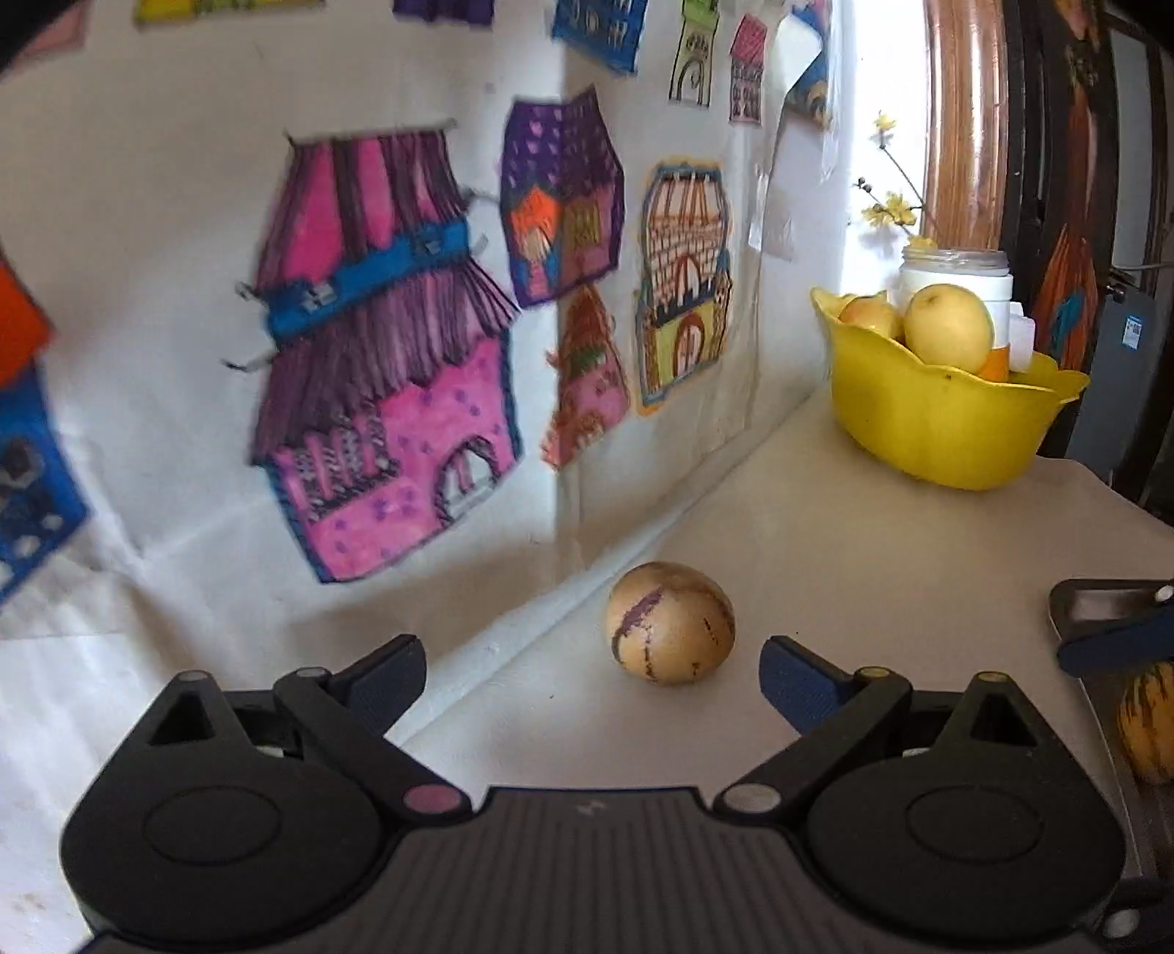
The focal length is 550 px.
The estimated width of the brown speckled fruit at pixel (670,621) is 1.9 in.
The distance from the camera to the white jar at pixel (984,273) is 9.9 in.
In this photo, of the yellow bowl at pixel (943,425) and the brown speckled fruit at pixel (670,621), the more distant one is the yellow bowl.
